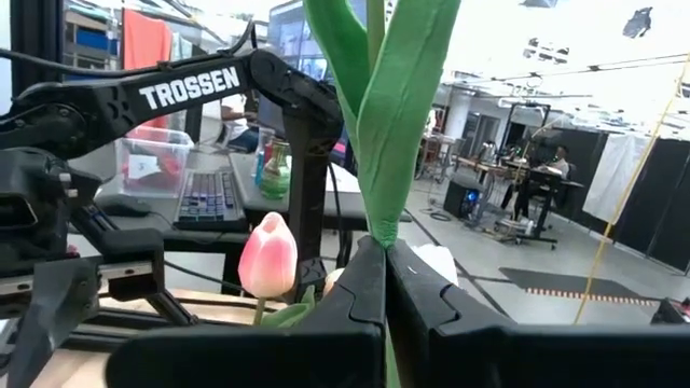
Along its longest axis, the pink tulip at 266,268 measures 0.046 metres.
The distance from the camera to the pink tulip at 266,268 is 0.178 metres.
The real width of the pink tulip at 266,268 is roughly 0.028 metres.
